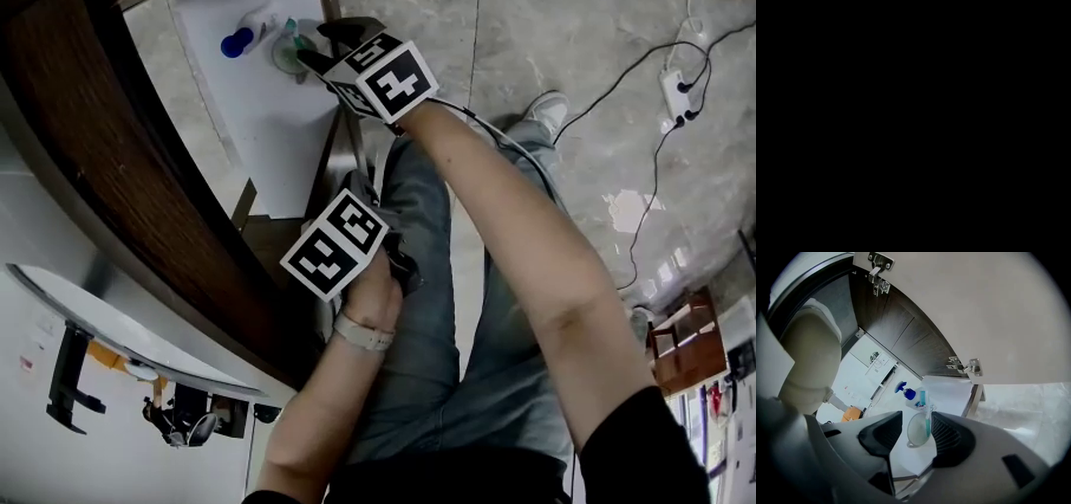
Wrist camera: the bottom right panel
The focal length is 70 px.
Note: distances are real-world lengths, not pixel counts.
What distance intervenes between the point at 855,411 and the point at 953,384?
4.110 m

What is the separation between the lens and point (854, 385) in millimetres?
2694

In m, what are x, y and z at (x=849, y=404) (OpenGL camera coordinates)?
(-2.932, -1.276, -2.560)

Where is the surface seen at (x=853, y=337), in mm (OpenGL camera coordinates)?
(-415, 262, -380)

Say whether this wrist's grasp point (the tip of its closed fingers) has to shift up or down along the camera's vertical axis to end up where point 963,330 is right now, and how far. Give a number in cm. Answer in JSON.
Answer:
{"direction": "up", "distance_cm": 13.3}

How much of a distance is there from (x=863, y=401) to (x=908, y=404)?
12.451 ft

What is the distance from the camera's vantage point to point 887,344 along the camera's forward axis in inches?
15.46

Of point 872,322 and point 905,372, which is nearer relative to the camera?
point 872,322

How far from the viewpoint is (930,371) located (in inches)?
15.37

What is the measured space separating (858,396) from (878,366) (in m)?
1.676

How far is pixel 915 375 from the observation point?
620 millimetres

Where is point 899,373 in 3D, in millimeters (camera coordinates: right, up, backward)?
(-453, 91, -2225)

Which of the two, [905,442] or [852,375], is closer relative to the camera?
[905,442]

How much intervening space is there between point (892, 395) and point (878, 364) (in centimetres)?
203.5

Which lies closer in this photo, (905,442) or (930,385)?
(905,442)

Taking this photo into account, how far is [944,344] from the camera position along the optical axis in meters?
0.186

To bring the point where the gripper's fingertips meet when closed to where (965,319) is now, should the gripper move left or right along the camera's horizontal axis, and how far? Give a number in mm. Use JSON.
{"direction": "right", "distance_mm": 85}

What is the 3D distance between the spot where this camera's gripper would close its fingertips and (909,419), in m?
0.283

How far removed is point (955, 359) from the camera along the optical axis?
204 millimetres

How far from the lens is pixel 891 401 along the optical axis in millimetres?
1361

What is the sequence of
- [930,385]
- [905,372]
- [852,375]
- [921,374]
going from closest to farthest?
[930,385] → [921,374] → [905,372] → [852,375]

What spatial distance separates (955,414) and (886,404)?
1.493 meters

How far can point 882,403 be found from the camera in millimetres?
1710

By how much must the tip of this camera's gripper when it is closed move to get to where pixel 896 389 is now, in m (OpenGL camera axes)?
(-0.043, 0.016, -0.089)

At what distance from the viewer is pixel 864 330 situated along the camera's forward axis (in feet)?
1.255

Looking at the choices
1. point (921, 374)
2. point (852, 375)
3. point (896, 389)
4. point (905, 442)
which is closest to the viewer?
point (896, 389)

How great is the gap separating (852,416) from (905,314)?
405.3 centimetres
